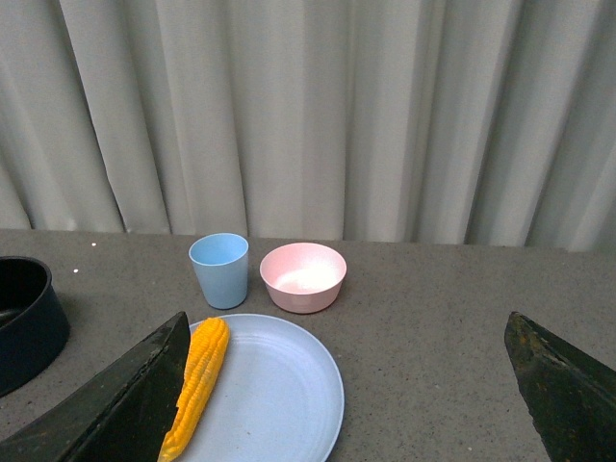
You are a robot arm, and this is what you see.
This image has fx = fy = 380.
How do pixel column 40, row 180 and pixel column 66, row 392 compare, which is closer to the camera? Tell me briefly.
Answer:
That would be pixel column 66, row 392.
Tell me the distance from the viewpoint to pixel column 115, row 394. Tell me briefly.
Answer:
6.9 centimeters, roughly.
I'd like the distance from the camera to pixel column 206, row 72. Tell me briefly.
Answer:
It's roughly 54.4 centimeters from the lens.
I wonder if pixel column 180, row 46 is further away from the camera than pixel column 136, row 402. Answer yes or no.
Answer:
Yes.
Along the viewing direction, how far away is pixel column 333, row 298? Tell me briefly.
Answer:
Pixel column 333, row 298 sits about 52.2 centimeters away.
